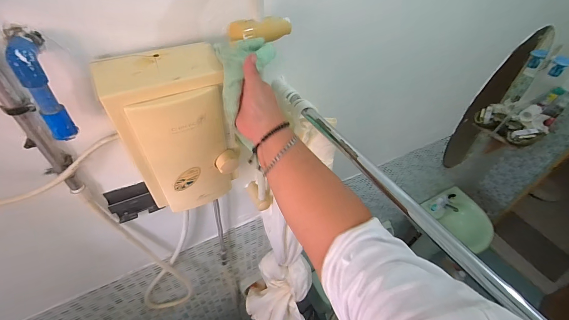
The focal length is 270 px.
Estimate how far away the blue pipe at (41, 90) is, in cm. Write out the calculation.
Edge pixels: (13, 35), (66, 140)
True size ≈ 15.2 cm
Apparent size = √((66 - 13)² + (140 - 35)²) = 118 px
Distance from the camera = focal length · true size / apparent size = 270 · 15.2 / 118 = 34.8 cm
